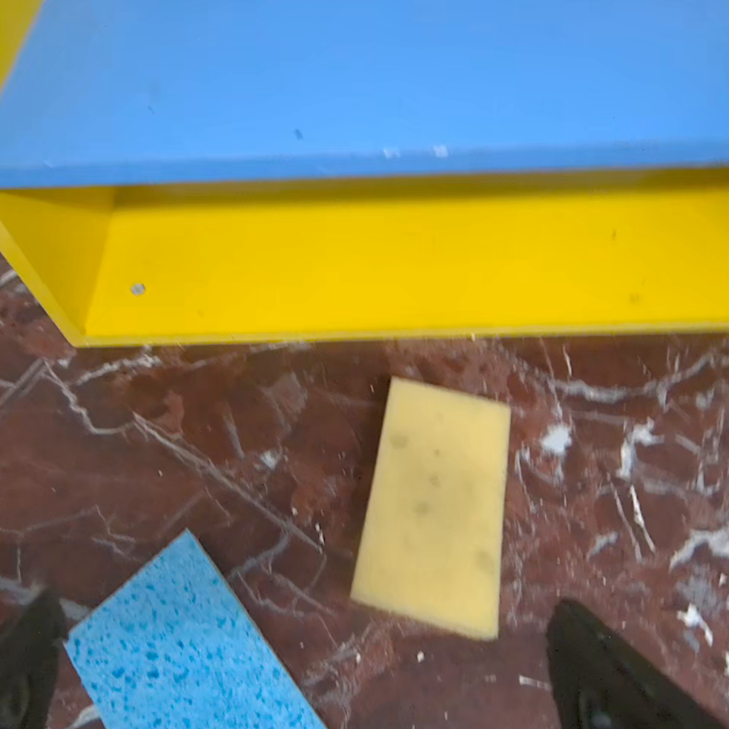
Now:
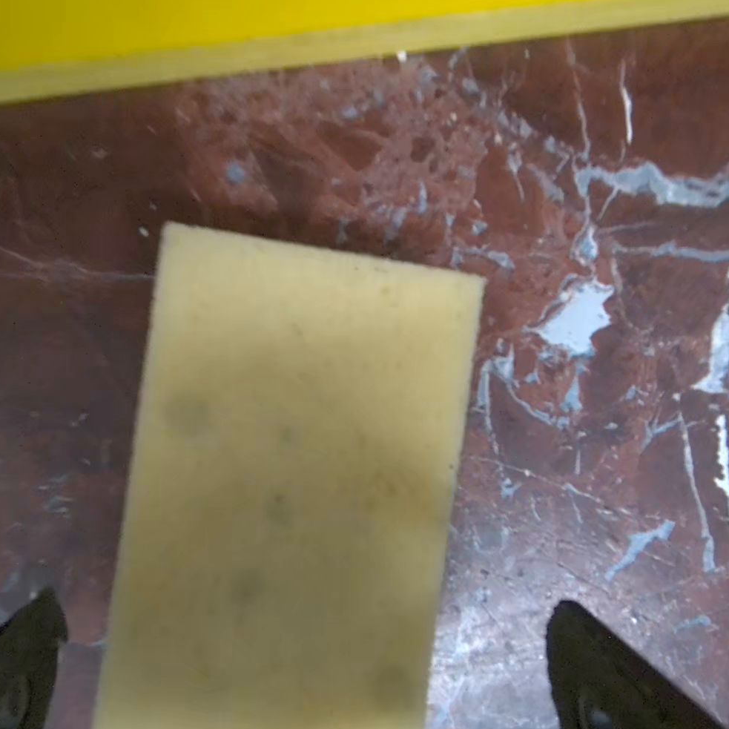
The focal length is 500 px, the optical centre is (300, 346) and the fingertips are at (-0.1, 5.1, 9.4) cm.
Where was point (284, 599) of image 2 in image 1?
[438, 515]
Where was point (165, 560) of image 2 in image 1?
[391, 493]
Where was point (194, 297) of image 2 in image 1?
[402, 401]
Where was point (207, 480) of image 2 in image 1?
[408, 464]
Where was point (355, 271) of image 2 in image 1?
[461, 398]
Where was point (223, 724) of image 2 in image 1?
[413, 563]
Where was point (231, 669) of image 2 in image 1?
[417, 540]
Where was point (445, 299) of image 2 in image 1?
[496, 412]
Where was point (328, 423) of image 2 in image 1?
[452, 450]
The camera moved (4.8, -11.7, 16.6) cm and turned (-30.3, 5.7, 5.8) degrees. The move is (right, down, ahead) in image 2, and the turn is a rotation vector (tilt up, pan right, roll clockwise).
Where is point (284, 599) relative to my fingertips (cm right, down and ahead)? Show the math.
In image 1: (438, 515)
Lens distortion: small
Without the rotation = (438, 515) rotated by (30.3, -5.7, -5.8) degrees = (384, 231)
Disparity in y = 231 - 599 = -368 px
Pixels from centre = 231 - 346 = -115 px
Depth = (focal length × move down - pixels from centre × move ahead) / disparity = (500 × (-11.7) - (-115) × 16.6) / (-368) = (-5850 - (-1909)) / (-368) = -3941 / (-368) = 10.7 cm
Right of the camera ≈ -0.3 cm
Down from the camera ≈ 5.1 cm
Offset = (right, down, depth) - fingertips = (-0.3, 5.1, 10.7) - (-0.1, 5.1, 9.4) = (-0.2, 0.0, 1.3) cm
If I closed now, would that point be between the fingertips? maybe
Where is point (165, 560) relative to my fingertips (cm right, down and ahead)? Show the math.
In image 1: (391, 493)
Lens distortion: small
Without the rotation = (391, 493) rotated by (30.3, -5.7, -5.8) degrees = (339, 215)
Disparity in y = 215 - 560 = -345 px
Pixels from centre = 215 - 346 = -131 px
Depth = (focal length × move down - pixels from centre × move ahead) / disparity = (500 × (-11.7) - (-131) × 16.6) / (-345) = (-5850 - (-2174.6)) / (-345) = -3675.4 / (-345) = 10.7 cm
Right of the camera ≈ -2.9 cm
Down from the camera ≈ 4.3 cm
Offset = (right, down, depth) - fingertips = (-2.9, 4.3, 10.7) - (-0.1, 5.1, 9.4) = (-2.8, -0.8, 1.3) cm
If I closed now, would that point be between the fingertips? no
